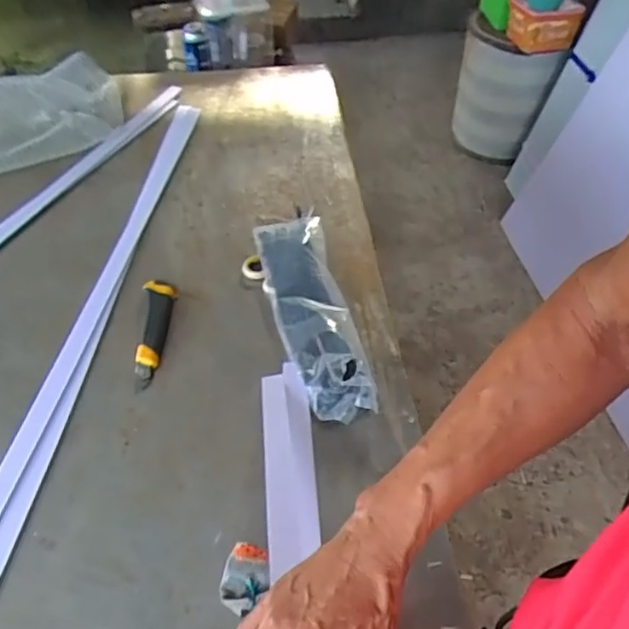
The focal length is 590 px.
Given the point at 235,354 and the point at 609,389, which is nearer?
the point at 609,389

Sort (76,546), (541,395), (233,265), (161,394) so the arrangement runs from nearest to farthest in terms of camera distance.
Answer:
(541,395) < (76,546) < (161,394) < (233,265)

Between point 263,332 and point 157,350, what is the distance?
134 mm

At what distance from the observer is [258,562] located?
1.802 ft

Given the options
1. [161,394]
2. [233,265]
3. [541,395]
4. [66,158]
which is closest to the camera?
[541,395]

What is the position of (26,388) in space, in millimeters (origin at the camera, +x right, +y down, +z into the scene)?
(-340, 87, 700)

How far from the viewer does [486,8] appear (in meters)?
1.997

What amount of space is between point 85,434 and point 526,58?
193.9 centimetres

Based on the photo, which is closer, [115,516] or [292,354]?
[115,516]

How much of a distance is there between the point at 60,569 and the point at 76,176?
659 millimetres

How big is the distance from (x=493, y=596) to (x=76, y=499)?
98.2cm

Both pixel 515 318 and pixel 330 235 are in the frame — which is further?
pixel 515 318

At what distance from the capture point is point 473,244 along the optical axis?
2060 millimetres

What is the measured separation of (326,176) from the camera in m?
0.987

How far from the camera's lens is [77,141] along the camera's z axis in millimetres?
1018

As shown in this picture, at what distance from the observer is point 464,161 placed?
7.825 feet

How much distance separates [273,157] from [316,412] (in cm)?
53.6

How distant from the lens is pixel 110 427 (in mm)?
673

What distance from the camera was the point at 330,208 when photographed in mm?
928

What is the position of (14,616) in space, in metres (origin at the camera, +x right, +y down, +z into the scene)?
(-0.272, 0.275, 0.539)

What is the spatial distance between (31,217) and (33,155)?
0.133 m

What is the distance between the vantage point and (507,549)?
1.335 m

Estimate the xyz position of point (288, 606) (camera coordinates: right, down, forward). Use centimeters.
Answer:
(-1.6, 18.5, 37.6)
